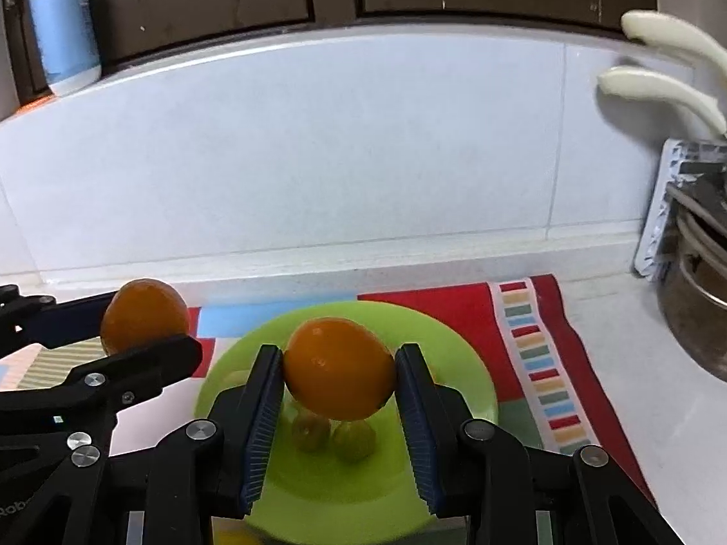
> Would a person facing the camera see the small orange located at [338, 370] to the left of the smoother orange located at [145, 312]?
yes
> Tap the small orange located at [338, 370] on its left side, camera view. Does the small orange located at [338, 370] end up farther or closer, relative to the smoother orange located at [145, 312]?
farther
